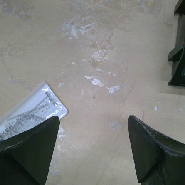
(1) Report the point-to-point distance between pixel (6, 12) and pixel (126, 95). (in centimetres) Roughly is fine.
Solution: 32 centimetres
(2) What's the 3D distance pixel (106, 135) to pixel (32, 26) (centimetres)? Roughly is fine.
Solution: 28 centimetres
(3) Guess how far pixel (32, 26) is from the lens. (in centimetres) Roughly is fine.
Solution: 33 centimetres
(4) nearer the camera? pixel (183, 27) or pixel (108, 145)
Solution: Pixel (183, 27)
